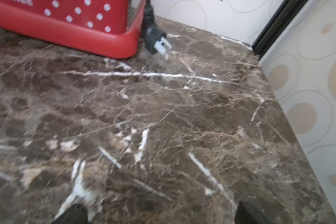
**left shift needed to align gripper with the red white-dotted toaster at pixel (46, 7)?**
yes

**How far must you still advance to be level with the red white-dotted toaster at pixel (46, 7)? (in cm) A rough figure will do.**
15

